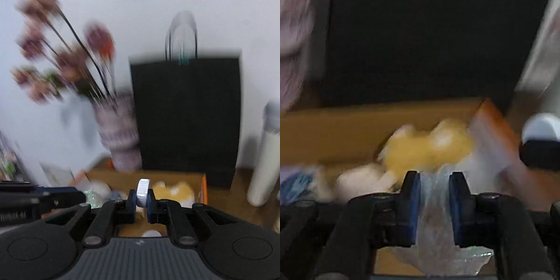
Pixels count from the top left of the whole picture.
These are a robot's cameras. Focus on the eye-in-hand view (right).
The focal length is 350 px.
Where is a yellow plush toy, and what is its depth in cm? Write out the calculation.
Location: (428, 149)
Endpoints: (379, 161), (469, 132)
Size in the image = sqrt((469 - 379)^2 + (161 - 132)^2) = 95 px
Real size ≈ 10.2 cm
Depth = focal length * real size / size in the image = 350 * 10.2 / 95 = 37.6 cm
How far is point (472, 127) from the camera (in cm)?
41.2
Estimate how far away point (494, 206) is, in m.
0.10
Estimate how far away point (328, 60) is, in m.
0.38
